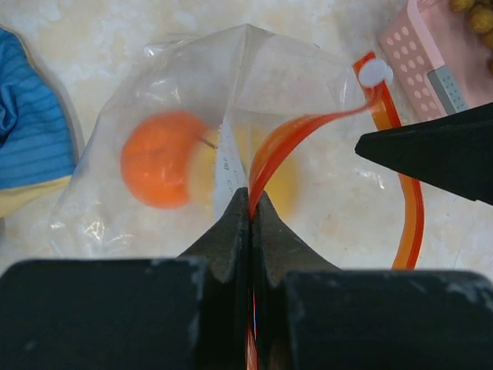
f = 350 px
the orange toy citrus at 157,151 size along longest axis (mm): 84
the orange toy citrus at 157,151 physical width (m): 0.058
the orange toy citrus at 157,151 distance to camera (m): 0.292
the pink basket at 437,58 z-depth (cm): 28.5
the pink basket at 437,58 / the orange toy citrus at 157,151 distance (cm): 24.2
